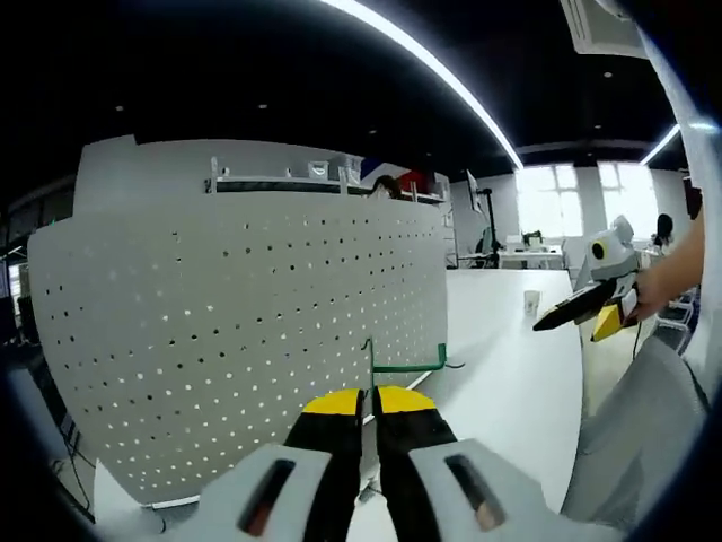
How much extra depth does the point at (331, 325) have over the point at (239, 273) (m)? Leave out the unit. 0.085
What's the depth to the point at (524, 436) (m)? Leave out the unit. 0.245
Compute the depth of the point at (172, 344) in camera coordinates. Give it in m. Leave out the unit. 0.173
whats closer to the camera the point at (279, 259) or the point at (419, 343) point at (279, 259)
